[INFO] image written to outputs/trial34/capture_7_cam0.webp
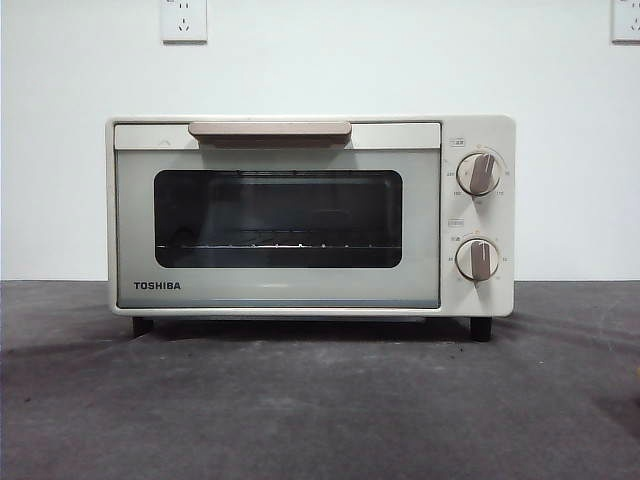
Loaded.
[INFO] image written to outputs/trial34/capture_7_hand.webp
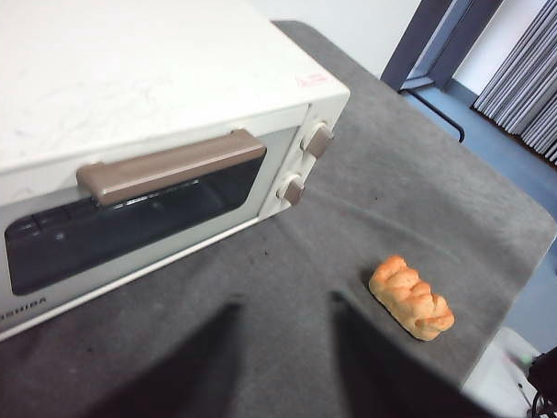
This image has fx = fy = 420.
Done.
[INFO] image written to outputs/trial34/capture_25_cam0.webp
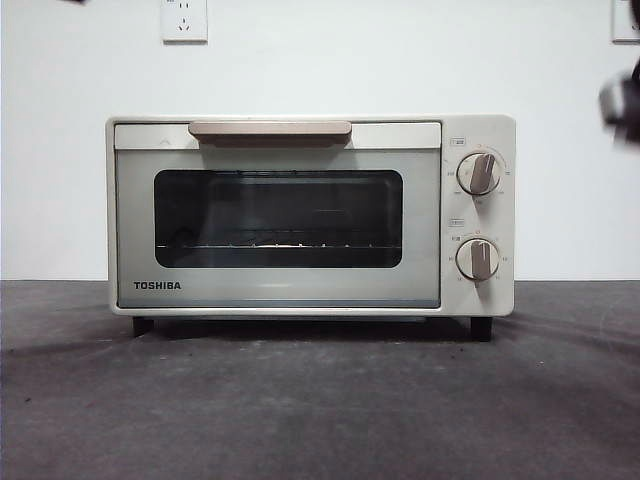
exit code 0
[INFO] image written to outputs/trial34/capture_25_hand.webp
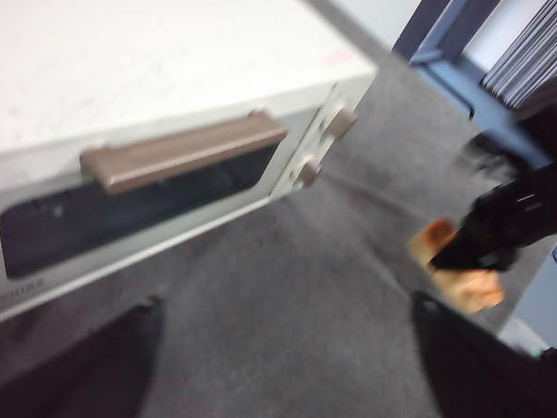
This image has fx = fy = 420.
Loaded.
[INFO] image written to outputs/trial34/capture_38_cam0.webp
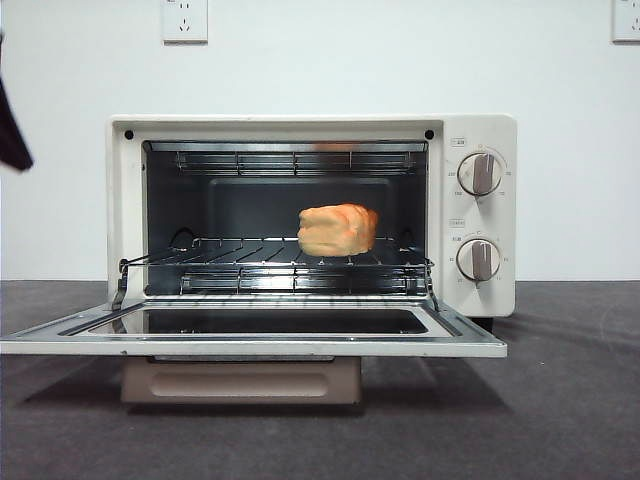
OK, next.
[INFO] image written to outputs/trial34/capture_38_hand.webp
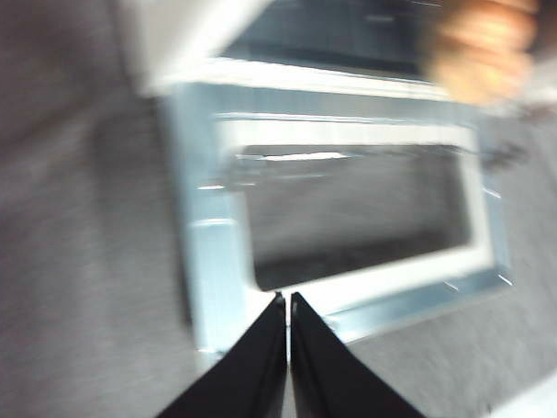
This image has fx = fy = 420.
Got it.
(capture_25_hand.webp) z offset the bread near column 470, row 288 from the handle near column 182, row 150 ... 7.8 inches
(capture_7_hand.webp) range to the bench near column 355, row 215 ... 24.5 inches
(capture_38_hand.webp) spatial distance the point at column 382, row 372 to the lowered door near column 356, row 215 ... 5.1 inches
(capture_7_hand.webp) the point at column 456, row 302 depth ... 22.4 inches
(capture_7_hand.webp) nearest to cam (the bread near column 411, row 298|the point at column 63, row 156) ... The point at column 63, row 156
